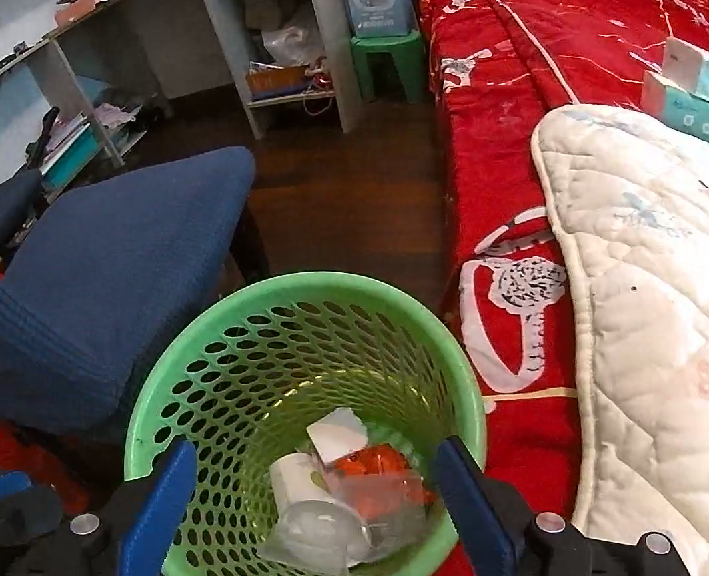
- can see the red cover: yes
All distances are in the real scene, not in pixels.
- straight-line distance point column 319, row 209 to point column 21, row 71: 151.5 cm
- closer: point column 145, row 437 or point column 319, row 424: point column 145, row 437
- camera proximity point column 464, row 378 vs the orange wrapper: point column 464, row 378
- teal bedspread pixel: not in the image
